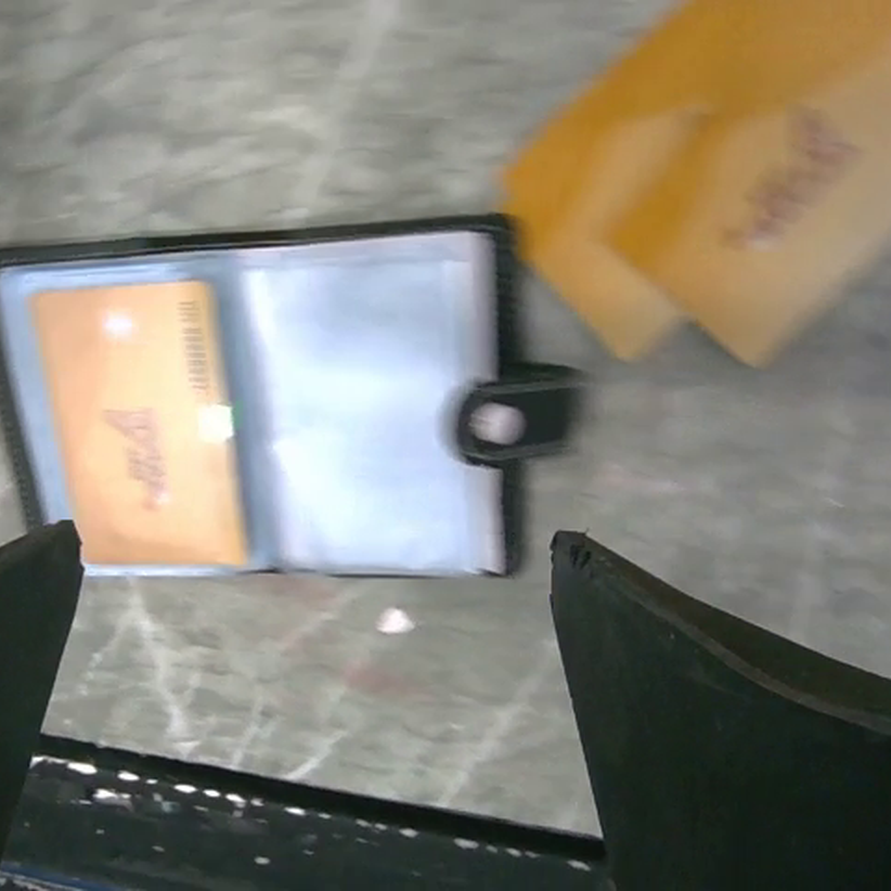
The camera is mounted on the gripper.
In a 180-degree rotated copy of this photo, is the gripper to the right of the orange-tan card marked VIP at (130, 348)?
no
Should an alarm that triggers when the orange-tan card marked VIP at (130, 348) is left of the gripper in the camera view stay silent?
no
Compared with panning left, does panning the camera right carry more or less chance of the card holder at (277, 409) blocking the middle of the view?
less
